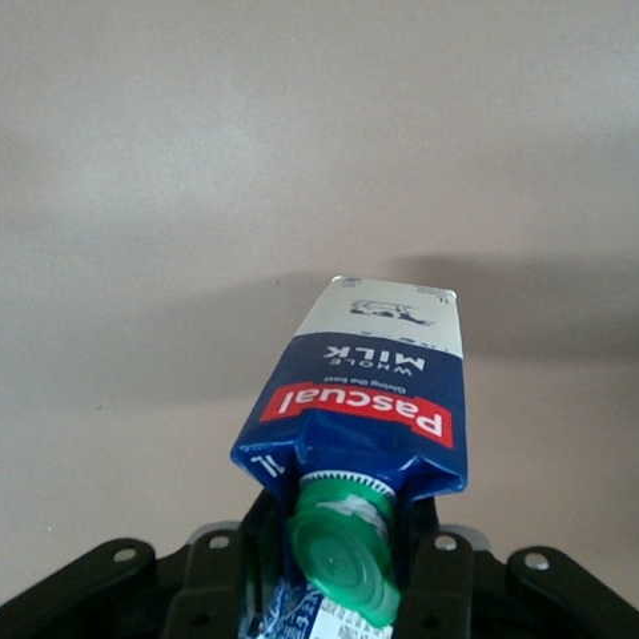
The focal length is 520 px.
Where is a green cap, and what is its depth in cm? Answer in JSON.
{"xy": [340, 549], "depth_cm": 12.6}
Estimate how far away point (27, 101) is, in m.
0.376
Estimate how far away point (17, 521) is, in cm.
50.2
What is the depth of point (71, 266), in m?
0.413
